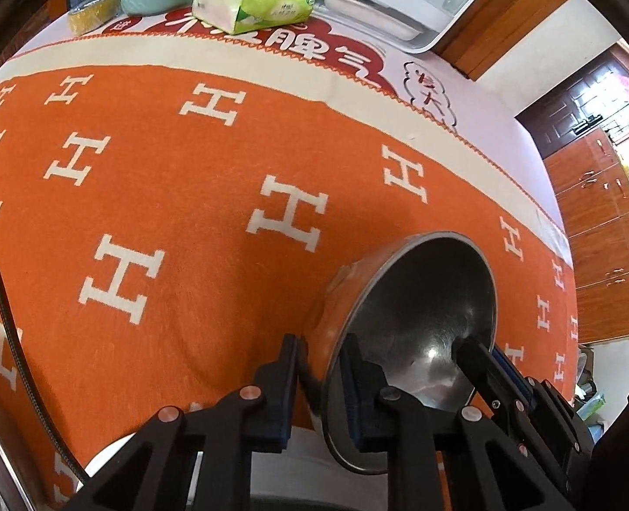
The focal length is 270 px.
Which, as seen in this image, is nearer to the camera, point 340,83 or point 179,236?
point 179,236

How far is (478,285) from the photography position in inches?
4.69

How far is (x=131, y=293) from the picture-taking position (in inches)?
4.84

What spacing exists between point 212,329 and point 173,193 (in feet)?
0.286

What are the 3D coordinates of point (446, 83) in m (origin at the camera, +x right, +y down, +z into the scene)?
(0.225, -0.303, 0.353)

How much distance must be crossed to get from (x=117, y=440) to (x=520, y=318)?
367 mm

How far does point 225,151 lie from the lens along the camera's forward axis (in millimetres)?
169

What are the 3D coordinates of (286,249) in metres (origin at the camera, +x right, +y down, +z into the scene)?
(-0.017, -0.004, 0.162)

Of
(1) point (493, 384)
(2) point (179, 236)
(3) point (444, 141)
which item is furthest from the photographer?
(3) point (444, 141)

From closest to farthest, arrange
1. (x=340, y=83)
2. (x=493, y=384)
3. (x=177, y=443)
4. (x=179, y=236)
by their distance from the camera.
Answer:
(x=177, y=443) < (x=493, y=384) < (x=179, y=236) < (x=340, y=83)

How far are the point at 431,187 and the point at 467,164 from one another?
0.321 ft

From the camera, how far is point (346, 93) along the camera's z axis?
234 mm

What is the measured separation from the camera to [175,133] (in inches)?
6.33

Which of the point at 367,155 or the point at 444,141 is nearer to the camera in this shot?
the point at 367,155

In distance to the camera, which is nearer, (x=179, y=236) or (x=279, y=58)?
(x=179, y=236)

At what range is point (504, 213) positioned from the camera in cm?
27.2

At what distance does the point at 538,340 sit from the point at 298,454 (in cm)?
31.4

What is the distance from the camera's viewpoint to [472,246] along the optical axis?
0.366 feet

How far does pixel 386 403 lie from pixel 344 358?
0.095 feet

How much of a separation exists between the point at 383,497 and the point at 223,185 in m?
0.224

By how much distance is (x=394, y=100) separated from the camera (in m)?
0.259

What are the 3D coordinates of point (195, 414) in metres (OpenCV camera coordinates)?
(-0.037, 0.048, 0.066)

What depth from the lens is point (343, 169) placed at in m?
0.197
